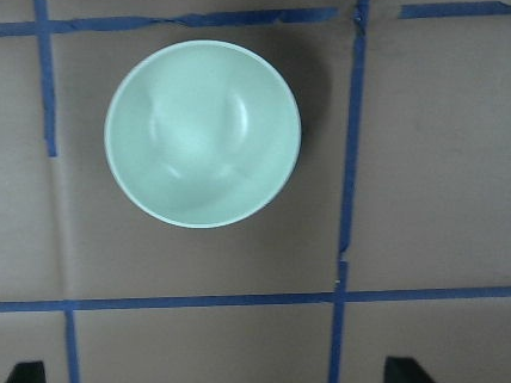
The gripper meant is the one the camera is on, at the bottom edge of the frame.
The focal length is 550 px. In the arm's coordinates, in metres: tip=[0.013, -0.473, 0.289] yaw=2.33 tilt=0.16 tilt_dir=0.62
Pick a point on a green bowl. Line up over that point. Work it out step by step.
Green bowl: pixel (204, 124)
Going straight down, the gripper lands at: (195, 155)
Offset right in the image ≈ 0.008 m
Offset up in the image ≈ 0.024 m
Image right, in the arm's axes = (cos(yaw), sin(yaw)) = (cos(2.33), sin(2.33)) = (-0.688, 0.725)
Image up, in the arm's axes = (-sin(yaw), cos(yaw)) = (-0.725, -0.688)
Move = offset right × image right + offset up × image up = 0.008 × (-0.688, 0.725) + 0.024 × (-0.725, -0.688) = (-0.023, -0.011) m
New position = tip + move = (0.013, -0.473) + (-0.023, -0.011) = (-0.010, -0.484) m
Length of the move = √((-0.023)² + (-0.011)²) = 0.025 m
Lined up to begin with (within 0.02 m)? 0.025 ≥ 0.02, so no
